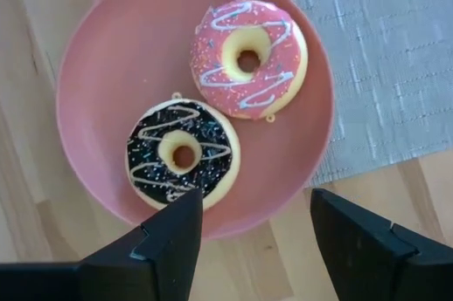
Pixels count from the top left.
Q: In the camera frame (x right, y down, z forward), what are the coordinates of the pink-iced donut if the origin is placed at the point where the gripper's fingertips meet? Use mm.
A: [-6, -106, 82]
